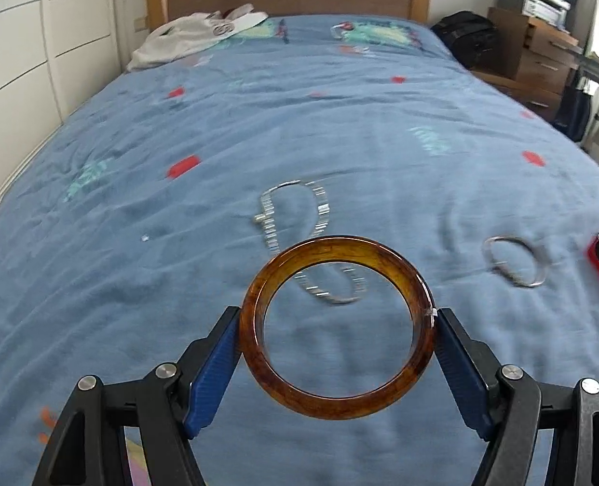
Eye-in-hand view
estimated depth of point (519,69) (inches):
43.0
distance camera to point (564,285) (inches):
8.0
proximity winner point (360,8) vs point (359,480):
point (359,480)
